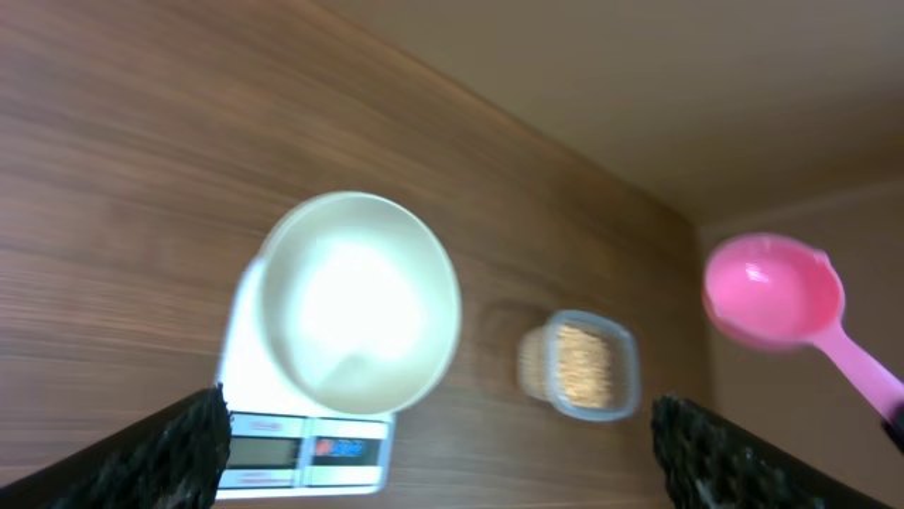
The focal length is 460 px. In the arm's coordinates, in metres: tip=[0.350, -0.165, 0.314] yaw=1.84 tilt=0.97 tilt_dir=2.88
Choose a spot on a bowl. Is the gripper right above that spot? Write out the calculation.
Bowl: at (359, 299)
Spot straight below the gripper: (194, 411)
Offset right in the image ≈ 0.109 m
Offset up in the image ≈ 0.097 m
Image right, in the arm's axes = (cos(yaw), sin(yaw)) = (cos(1.84), sin(1.84)) = (-0.266, 0.964)
Image up, in the arm's axes = (-sin(yaw), cos(yaw)) = (-0.964, -0.266)
Move = offset right · image right + offset up · image up = 0.109 · (-0.266, 0.964) + 0.097 · (-0.964, -0.266) = (-0.123, 0.079) m
New position = tip + move = (0.350, -0.165) + (-0.123, 0.079) = (0.227, -0.086) m
Length of the move = √((-0.123)² + 0.079²) = 0.146 m
Lined up (within 0.02 m)? 0.146 ≥ 0.02, so no
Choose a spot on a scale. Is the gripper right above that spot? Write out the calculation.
Scale: at (308, 450)
Spot straight below the gripper: (194, 411)
Offset right in the image ≈ 0.086 m
Offset up in the image ≈ -0.028 m
Image right, in the arm's axes = (cos(yaw), sin(yaw)) = (cos(1.84), sin(1.84)) = (-0.266, 0.964)
Image up, in the arm's axes = (-sin(yaw), cos(yaw)) = (-0.964, -0.266)
Move = offset right · image right + offset up · image up = 0.086 · (-0.266, 0.964) + (-0.028) · (-0.964, -0.266) = (0.004, 0.090) m
New position = tip + move = (0.350, -0.165) + (0.004, 0.090) = (0.354, -0.075) m
Length of the move = √(0.004² + 0.090²) = 0.090 m
Lined up (within 0.02 m)? 0.090 ≥ 0.02, so no
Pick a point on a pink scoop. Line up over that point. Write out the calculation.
Pink scoop: at (773, 291)
Spot straight below the gripper: (194, 411)
Offset right in the image ≈ 0.280 m
Offset up in the image ≈ 0.078 m
Image right, in the arm's axes = (cos(yaw), sin(yaw)) = (cos(1.84), sin(1.84)) = (-0.266, 0.964)
Image up, in the arm's axes = (-sin(yaw), cos(yaw)) = (-0.964, -0.266)
Move = offset right · image right + offset up · image up = 0.280 · (-0.266, 0.964) + 0.078 · (-0.964, -0.266) = (-0.150, 0.249) m
New position = tip + move = (0.350, -0.165) + (-0.150, 0.249) = (0.200, 0.084) m
Length of the move = √((-0.150)² + 0.249²) = 0.291 m
Lined up to begin with (within 0.02 m)? 0.291 ≥ 0.02, so no
